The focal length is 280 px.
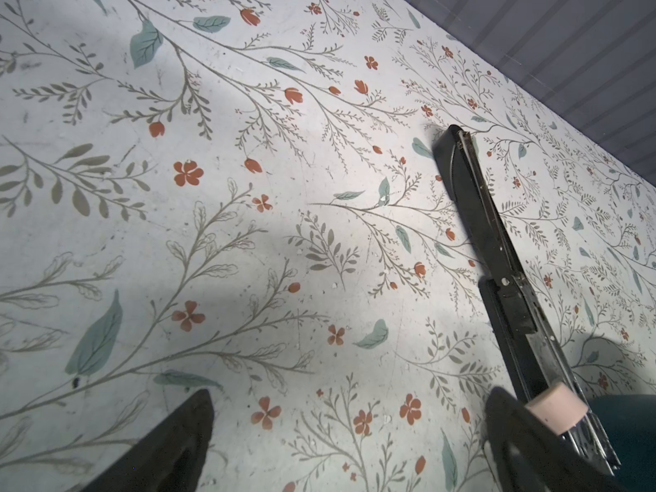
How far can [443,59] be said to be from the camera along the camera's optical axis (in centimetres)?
33.8

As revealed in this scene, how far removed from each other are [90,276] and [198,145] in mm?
90

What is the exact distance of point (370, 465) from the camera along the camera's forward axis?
15.8 cm

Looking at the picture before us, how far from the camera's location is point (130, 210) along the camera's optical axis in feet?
0.514

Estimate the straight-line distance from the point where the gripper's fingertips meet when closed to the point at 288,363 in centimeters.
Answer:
7.3

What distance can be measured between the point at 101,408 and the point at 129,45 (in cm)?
19.7

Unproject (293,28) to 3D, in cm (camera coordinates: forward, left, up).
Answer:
(25.0, 3.0, 18.2)

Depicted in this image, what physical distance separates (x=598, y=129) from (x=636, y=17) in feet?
0.634

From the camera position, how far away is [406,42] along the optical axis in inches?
12.47

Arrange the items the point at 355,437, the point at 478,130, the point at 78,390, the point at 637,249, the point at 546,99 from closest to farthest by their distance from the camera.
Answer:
the point at 78,390
the point at 355,437
the point at 478,130
the point at 637,249
the point at 546,99

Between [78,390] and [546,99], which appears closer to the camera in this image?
[78,390]

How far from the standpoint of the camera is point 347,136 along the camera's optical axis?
0.766 feet

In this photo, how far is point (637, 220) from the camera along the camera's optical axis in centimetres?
42.8

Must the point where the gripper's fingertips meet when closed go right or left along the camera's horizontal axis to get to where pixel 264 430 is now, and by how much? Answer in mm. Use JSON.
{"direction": "left", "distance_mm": 39}

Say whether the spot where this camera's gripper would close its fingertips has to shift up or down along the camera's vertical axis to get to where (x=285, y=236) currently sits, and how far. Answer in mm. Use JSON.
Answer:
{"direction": "up", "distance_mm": 56}

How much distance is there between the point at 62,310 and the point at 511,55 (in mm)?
587

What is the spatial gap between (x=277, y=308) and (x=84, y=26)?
7.81 inches

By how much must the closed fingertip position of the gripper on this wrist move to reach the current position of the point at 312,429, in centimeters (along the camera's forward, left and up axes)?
(6.0, 1.5, -4.4)

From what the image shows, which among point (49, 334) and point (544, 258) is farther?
point (544, 258)

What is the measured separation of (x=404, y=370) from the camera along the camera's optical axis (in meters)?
0.185

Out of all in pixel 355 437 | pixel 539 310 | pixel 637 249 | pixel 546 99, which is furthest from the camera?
pixel 546 99

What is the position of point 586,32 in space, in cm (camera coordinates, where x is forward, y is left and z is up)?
(36.9, -37.3, 28.8)

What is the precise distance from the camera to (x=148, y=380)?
0.447ft

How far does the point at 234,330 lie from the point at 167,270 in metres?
0.046

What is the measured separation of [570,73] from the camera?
0.418 metres

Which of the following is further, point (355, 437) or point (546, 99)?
point (546, 99)

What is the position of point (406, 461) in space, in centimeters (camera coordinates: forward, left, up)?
(16.6, -4.8, -12.3)
